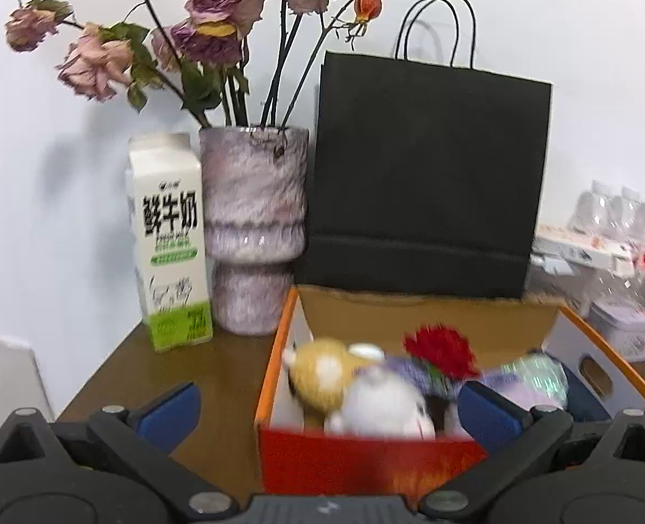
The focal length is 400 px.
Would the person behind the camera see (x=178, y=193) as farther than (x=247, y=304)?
No

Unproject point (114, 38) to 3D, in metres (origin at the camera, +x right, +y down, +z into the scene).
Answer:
(-0.192, -0.210, 0.296)

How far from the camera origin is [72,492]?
0.05 metres

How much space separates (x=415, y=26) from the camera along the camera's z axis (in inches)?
18.17

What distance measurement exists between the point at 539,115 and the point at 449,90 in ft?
0.34

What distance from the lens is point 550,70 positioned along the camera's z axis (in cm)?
46.2

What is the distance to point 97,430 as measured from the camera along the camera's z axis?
0.256 ft

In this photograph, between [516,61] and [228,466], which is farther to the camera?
[516,61]

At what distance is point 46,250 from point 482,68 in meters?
0.75

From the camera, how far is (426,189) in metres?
0.42

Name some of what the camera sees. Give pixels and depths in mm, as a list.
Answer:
- orange box [364,458]: 228 mm

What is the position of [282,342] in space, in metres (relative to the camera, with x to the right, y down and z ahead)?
(-0.034, 0.066, 0.329)

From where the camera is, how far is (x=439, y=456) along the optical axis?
0.23m

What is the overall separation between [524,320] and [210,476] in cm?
38.6

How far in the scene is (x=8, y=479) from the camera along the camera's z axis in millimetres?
49

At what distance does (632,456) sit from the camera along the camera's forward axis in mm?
68

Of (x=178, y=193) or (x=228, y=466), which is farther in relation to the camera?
(x=178, y=193)

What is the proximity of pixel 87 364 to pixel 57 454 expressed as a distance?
2.369 feet
